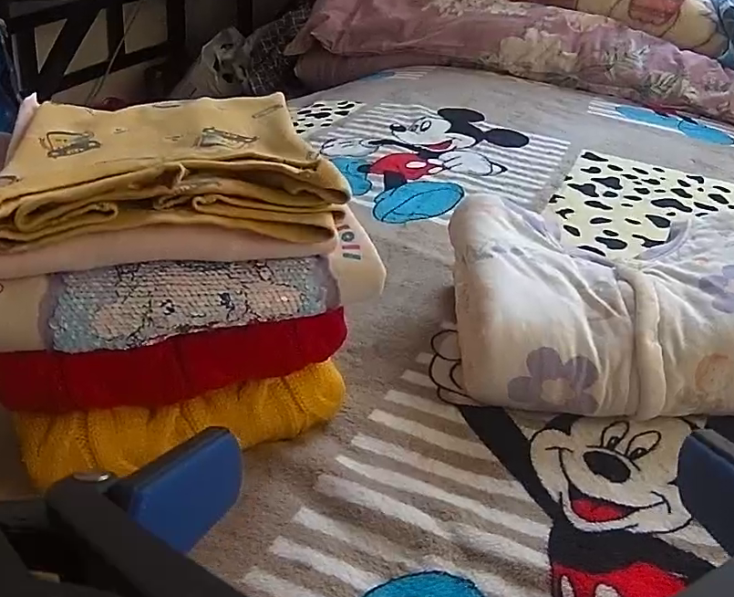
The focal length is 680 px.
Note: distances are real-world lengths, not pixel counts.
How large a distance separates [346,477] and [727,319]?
0.825 feet

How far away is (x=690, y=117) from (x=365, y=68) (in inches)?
24.71

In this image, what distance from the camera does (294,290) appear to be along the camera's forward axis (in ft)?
1.062

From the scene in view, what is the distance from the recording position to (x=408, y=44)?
4.023 ft

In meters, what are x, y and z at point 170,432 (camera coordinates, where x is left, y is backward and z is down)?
(0.108, -0.356, 0.072)

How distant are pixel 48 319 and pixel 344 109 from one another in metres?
0.744

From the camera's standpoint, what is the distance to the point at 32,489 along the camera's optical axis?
34.3cm

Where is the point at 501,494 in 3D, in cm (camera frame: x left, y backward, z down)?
(-7.1, -35.7, 10.7)

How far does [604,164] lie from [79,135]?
659 mm

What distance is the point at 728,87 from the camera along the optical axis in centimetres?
99.5

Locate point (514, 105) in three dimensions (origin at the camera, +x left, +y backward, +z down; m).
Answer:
(-0.224, -1.004, -0.298)

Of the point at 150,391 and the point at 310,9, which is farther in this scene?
the point at 310,9

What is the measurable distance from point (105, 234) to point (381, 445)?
0.197 metres

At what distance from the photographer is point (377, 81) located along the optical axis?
1.134 meters

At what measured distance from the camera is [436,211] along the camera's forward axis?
0.673m

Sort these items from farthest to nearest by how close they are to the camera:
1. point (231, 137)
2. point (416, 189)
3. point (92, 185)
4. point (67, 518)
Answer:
1. point (416, 189)
2. point (231, 137)
3. point (92, 185)
4. point (67, 518)

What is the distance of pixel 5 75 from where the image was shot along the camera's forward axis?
3.491ft

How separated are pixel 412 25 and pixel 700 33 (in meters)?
0.544

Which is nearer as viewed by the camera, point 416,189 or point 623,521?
point 623,521

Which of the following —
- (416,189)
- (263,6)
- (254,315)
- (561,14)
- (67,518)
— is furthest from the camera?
(263,6)

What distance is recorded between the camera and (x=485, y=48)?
1.162m

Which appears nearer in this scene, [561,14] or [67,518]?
[67,518]

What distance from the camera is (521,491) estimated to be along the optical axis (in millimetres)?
358
